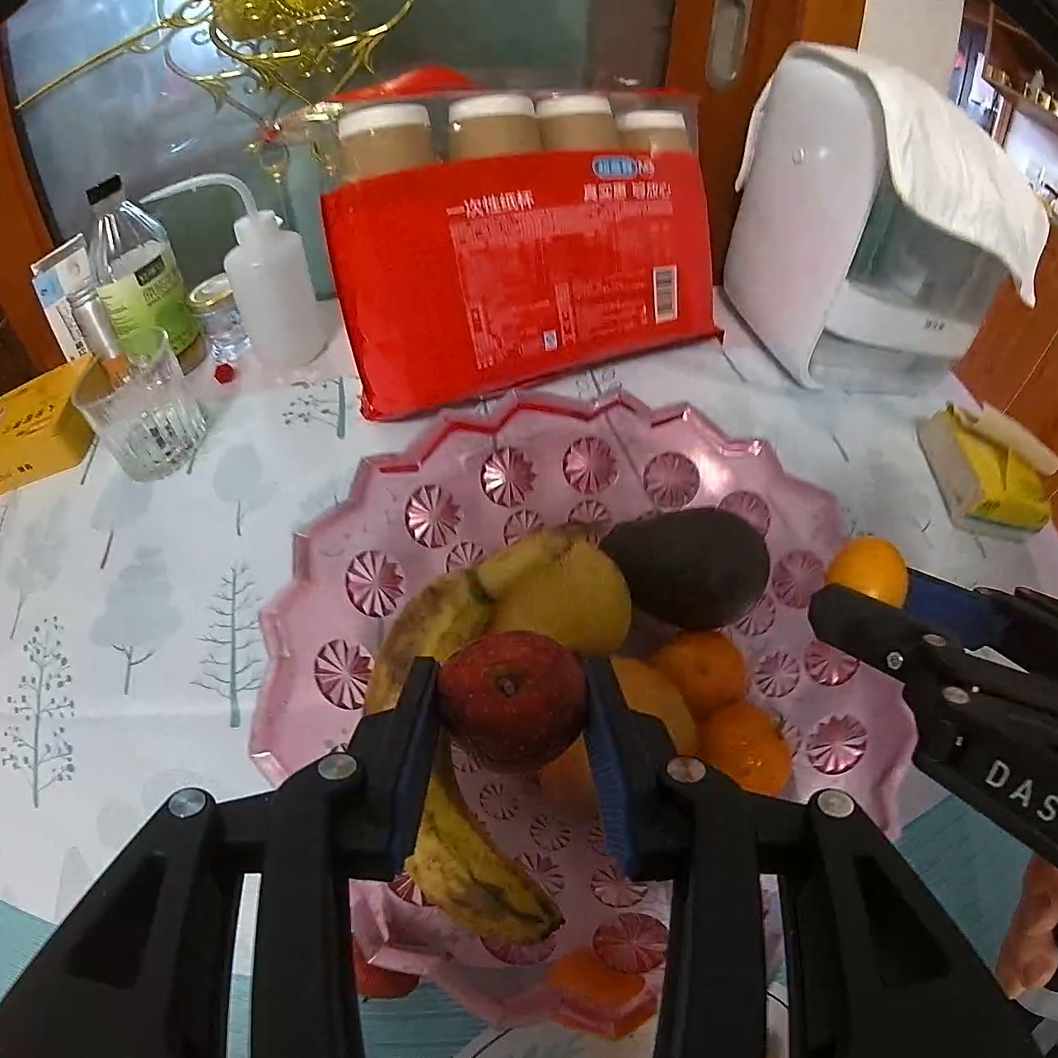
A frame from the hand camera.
Within the frame, could more equal-width items be lined up side by side to the right of the dark avocado than to its left? Return JSON.

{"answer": "no"}

Suppose another picture is butted against this photo's left edge. Is the dark avocado nearer that shared border than the opposite edge? Return JSON.

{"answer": "no"}

In 'the yellow pear is ___ the camera than the red apple', which phrase, farther from or closer to, would make the sentence wrong? Return JSON.

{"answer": "closer to"}

When handing tools across in bottom-to-top image order, which of the spotted banana or the yellow pear passes over last? Return JSON.

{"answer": "the yellow pear"}

If the camera were focused on the spotted banana, would switching to the dark avocado mean focusing nearer? Return JSON.

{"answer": "no"}

Using a camera frame where z increases straight out from the lens, is the z value of the dark avocado larger than that of the red apple? Return JSON.

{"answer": "yes"}

